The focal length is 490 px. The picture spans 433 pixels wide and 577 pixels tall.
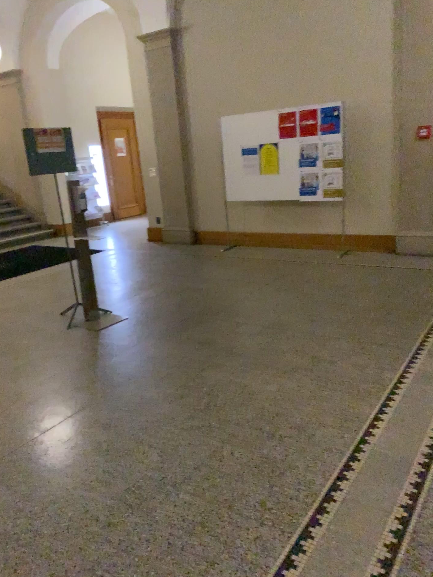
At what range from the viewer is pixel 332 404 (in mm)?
2897

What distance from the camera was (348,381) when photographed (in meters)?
3.14

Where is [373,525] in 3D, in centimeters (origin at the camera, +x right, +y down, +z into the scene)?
(63, 96, 198)

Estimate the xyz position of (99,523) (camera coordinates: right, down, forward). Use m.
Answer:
(-0.50, 1.01, 2.10)

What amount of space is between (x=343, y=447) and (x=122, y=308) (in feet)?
9.96

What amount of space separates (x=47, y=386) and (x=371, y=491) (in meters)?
2.28

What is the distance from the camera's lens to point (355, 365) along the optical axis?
335cm

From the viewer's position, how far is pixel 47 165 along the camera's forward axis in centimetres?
442

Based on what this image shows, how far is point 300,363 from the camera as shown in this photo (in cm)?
347

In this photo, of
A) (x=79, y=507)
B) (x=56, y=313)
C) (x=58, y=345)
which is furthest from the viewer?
(x=56, y=313)

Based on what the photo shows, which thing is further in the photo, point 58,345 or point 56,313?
point 56,313

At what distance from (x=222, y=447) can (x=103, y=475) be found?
614 millimetres

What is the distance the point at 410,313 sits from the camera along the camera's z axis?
4.15 meters

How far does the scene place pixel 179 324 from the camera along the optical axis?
4434 millimetres

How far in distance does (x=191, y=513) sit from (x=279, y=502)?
39 centimetres

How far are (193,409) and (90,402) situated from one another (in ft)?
2.28

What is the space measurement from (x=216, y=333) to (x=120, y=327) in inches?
37.4

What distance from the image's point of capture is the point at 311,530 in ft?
6.50

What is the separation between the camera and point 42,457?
103 inches

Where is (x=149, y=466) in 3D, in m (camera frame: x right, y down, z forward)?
(-0.34, 0.89, 2.46)

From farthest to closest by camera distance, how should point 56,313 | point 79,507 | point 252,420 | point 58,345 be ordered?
point 56,313, point 58,345, point 252,420, point 79,507
